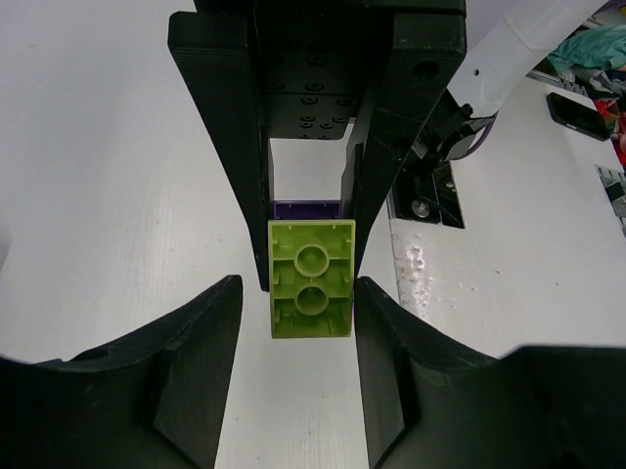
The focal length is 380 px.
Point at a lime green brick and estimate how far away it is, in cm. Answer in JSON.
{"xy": [311, 251], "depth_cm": 14.1}
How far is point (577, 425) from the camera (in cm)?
3.0
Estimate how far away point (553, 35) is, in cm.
35.2
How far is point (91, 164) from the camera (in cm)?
40.8
